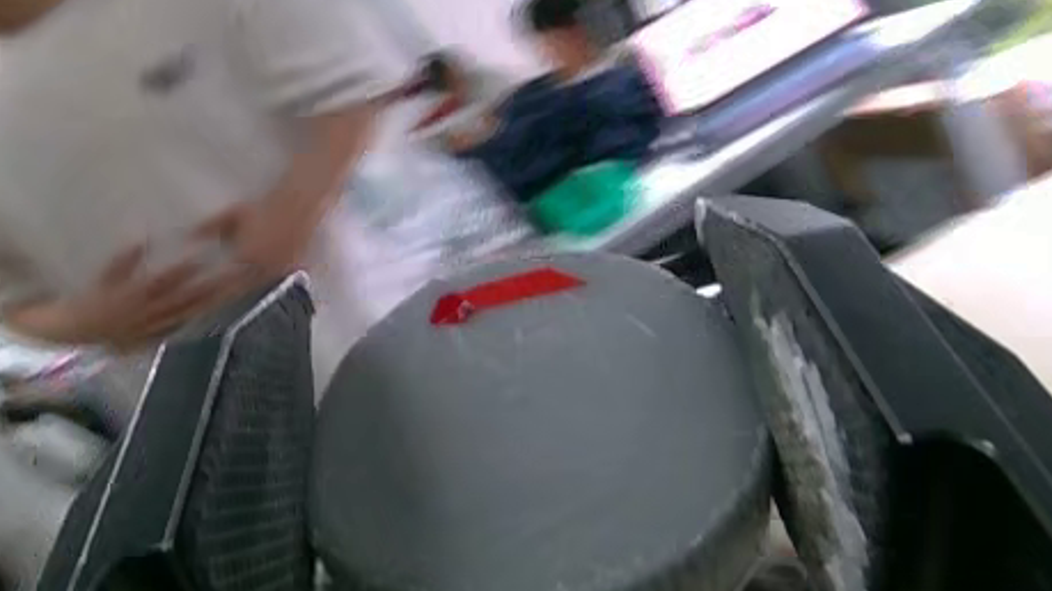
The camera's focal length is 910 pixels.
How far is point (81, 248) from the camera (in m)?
1.02
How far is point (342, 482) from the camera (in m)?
0.09
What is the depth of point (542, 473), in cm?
8.3
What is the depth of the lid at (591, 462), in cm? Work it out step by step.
Real span: about 4.3 cm
Endpoints: (312, 502), (768, 437)
Span in pixels = sqrt((768 - 312)^2 + (502 - 437)^2) = 461 px
Depth = focal length * real span / span in pixels = 910 * 4.3 / 461 = 8.5 cm
